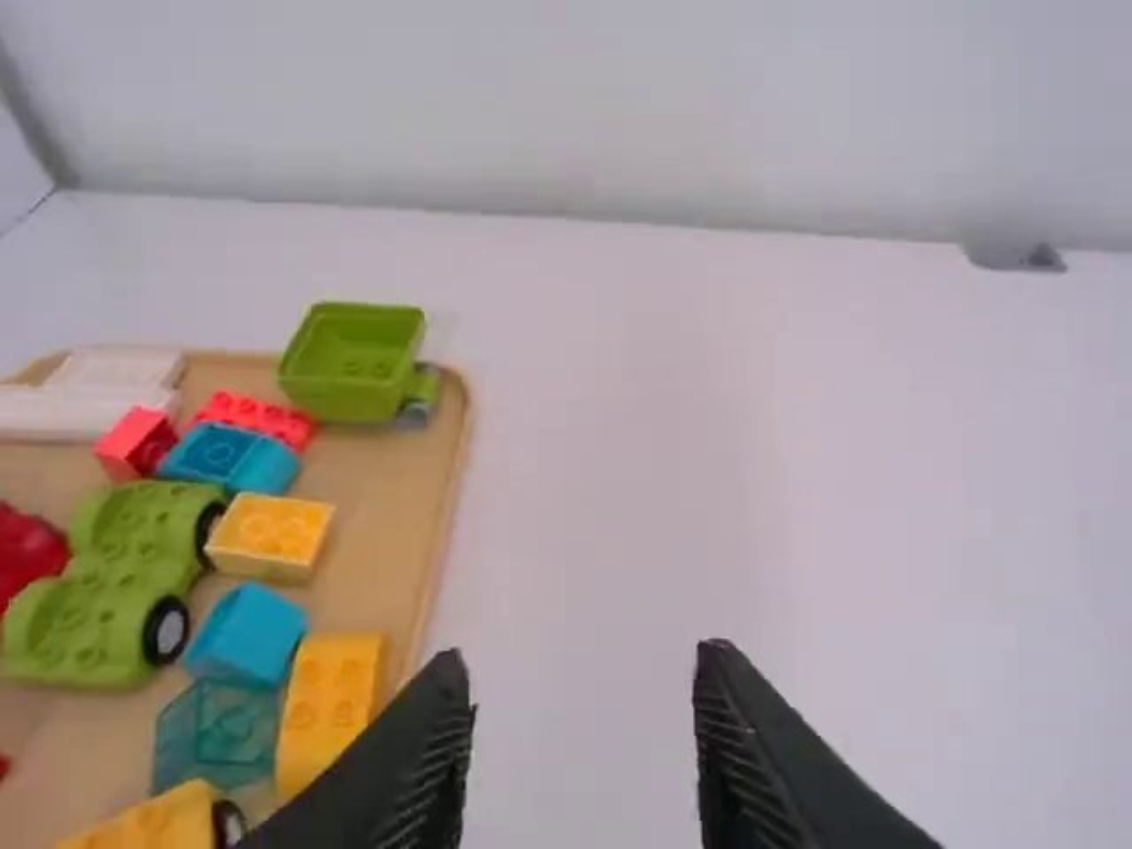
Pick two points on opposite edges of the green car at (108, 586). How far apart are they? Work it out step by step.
Actual span: about 9.4 cm
Endpoints: (82, 686), (136, 481)
Span in the image = sqrt((136 - 82)^2 + (686 - 481)^2) = 212 px
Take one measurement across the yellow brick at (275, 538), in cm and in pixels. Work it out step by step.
Actual span: about 5.0 cm
Endpoints: (214, 528), (320, 546)
Span in the image = sqrt((320 - 214)^2 + (546 - 528)^2) = 108 px
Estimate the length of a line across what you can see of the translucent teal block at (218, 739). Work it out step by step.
Actual span: about 4.7 cm
Endpoints: (155, 734), (275, 745)
Span in the image = sqrt((275 - 155)^2 + (745 - 734)^2) = 121 px
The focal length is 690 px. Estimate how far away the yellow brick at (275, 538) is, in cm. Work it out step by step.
Distance from the camera = focal length * actual span / span in the image = 690 * 5.0 / 108 = 31.9 cm
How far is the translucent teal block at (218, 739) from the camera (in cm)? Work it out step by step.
Distance from the camera = focal length * actual span / span in the image = 690 * 4.7 / 121 = 26.8 cm
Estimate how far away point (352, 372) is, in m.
0.361
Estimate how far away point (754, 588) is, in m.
0.318
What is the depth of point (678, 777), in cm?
26.3
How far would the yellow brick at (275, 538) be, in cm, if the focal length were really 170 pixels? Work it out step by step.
Distance from the camera = focal length * actual span / span in the image = 170 * 5.0 / 108 = 7.9 cm
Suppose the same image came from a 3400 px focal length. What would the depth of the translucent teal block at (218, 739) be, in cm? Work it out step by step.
Distance from the camera = focal length * actual span / span in the image = 3400 * 4.7 / 121 = 132.1 cm
